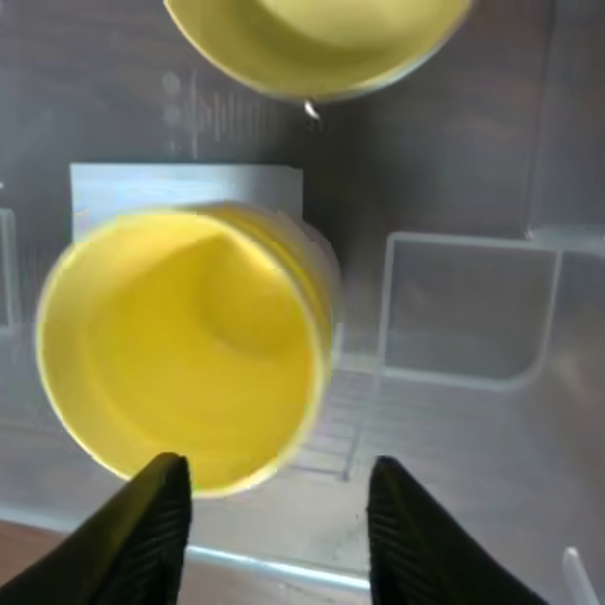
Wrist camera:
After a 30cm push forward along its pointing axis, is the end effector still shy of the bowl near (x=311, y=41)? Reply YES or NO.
NO
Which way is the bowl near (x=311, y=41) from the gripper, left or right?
right
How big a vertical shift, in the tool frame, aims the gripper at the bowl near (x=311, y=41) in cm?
up 7.5cm
